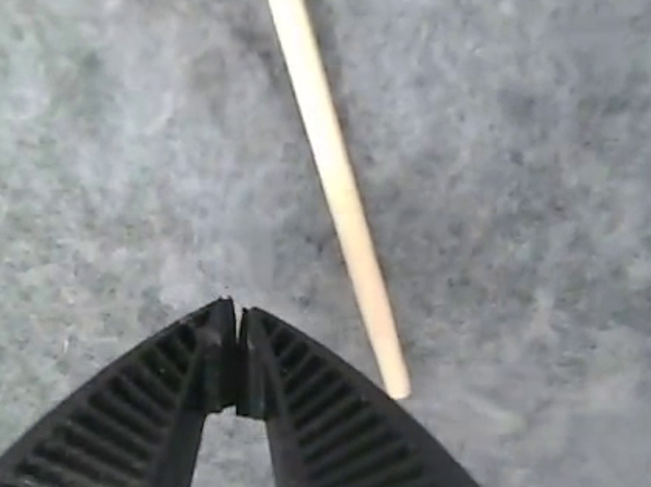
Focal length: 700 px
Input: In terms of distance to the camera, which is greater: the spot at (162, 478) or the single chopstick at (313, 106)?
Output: The single chopstick at (313, 106)
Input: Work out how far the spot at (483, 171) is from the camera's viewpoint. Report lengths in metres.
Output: About 0.129m
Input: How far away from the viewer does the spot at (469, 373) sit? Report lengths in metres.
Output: About 0.143m
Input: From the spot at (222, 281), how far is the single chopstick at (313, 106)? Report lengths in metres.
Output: About 0.038m
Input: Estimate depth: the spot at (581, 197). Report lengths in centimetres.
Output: About 13.2cm
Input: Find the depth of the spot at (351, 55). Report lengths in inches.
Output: About 4.7in
